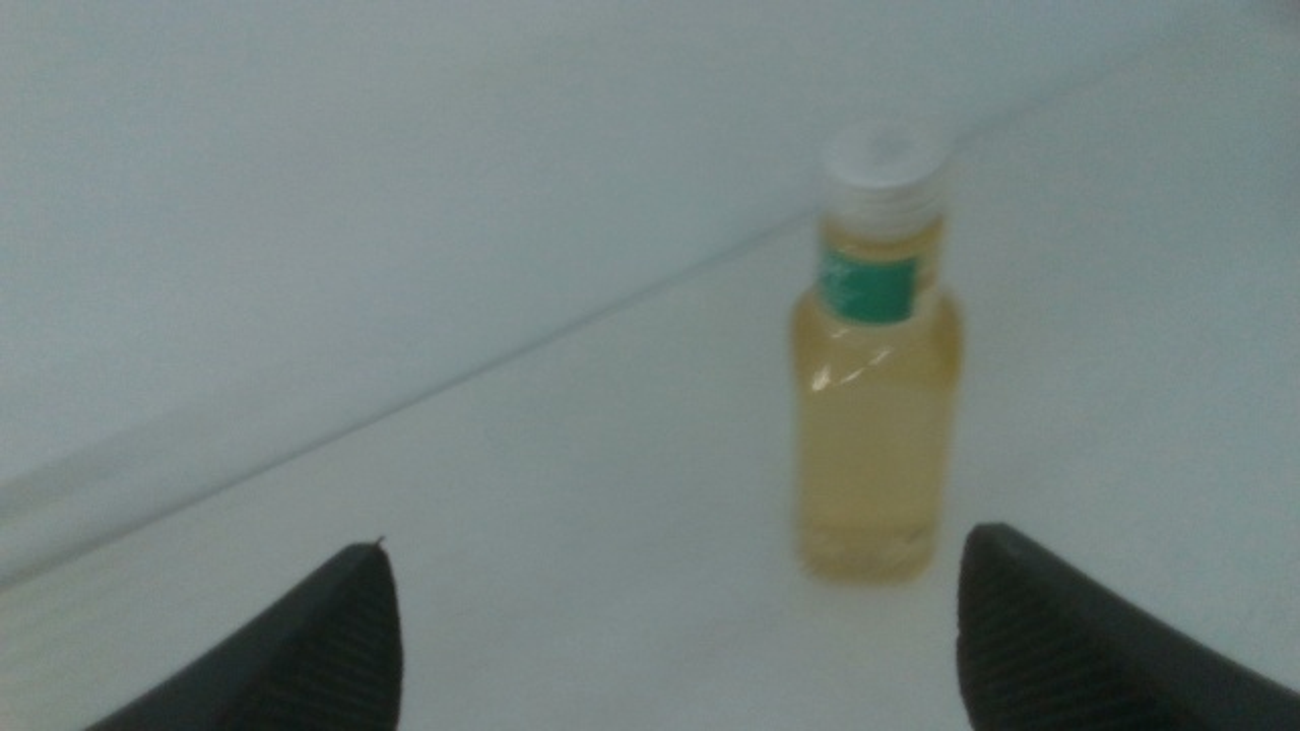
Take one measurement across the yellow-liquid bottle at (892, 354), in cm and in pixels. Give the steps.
True span ≈ 6.1 cm
Opposite edges: (791, 354), (961, 354)
Apparent span = 961 - 791 = 170 px
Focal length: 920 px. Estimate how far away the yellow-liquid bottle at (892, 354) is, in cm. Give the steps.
Depth = focal length · true span / apparent span = 920 · 6.1 / 170 = 33.0 cm
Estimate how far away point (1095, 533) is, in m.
0.408
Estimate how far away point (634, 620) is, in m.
0.407
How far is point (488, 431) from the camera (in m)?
0.505
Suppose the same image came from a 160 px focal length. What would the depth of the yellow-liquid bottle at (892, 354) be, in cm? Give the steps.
Depth = focal length · true span / apparent span = 160 · 6.1 / 170 = 5.7 cm
